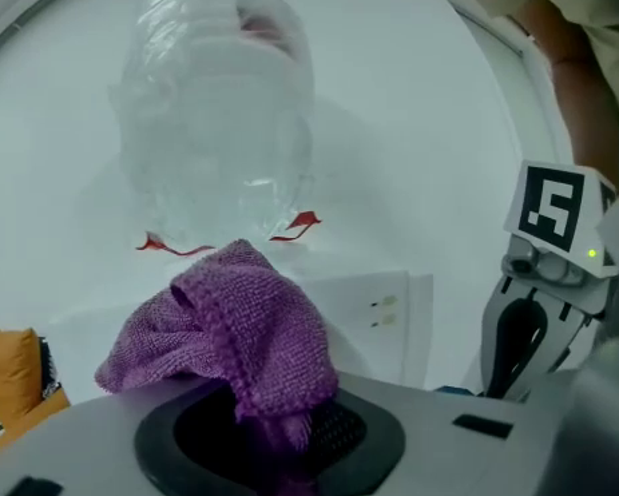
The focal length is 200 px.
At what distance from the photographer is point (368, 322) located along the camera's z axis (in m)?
0.498

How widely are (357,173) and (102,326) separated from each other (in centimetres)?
82.6

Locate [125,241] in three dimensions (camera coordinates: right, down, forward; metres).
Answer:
(-0.463, -0.026, 0.381)

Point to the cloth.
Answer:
(225, 336)

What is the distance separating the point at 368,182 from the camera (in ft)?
1.727

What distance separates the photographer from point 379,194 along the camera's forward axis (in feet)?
1.743

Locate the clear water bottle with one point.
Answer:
[223, 119]

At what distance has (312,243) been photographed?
48.9 centimetres

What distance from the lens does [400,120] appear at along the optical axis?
0.553 metres

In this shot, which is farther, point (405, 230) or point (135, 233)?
point (405, 230)

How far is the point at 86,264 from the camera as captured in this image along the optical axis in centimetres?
34.7

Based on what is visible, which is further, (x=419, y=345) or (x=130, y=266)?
(x=419, y=345)

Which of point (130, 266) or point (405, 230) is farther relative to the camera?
point (405, 230)

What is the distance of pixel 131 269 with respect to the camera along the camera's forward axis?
384 mm

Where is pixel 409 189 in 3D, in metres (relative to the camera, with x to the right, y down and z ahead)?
(0.281, -0.163, 0.551)

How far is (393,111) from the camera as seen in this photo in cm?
54.9

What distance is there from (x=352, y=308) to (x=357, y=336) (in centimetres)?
7.6

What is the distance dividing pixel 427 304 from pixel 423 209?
0.264m

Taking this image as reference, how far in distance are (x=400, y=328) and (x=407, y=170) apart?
42.9cm
